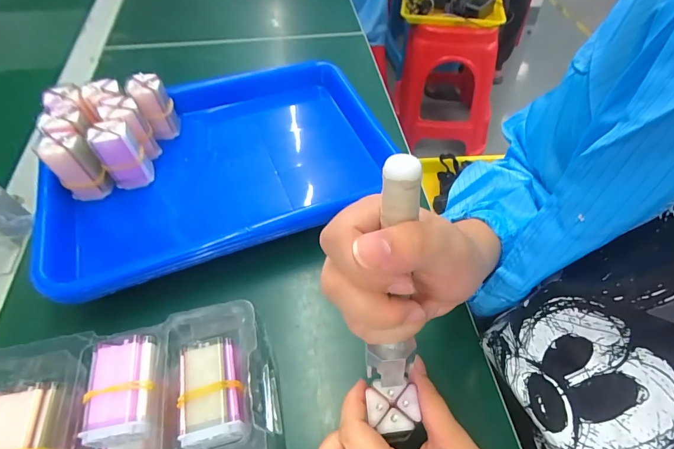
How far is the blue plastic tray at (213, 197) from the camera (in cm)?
39.5
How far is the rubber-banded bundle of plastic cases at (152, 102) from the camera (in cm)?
40.5
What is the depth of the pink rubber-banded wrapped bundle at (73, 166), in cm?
35.1
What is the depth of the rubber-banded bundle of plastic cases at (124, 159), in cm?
36.3
